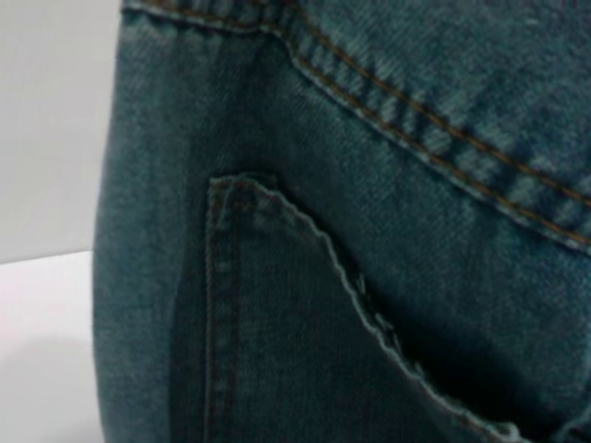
The depth of pixel 16,225 is 0.360 m.
Seen from the camera, pixel 66,389 lies at a depth of 0.291 m.
The camera is separated from pixel 74,17 by 0.311 m.
The straight-line distance between pixel 74,17 and pixel 16,225 is 0.136 m.
Seen from the camera, pixel 33,117 lies at a depth of 0.328 m.
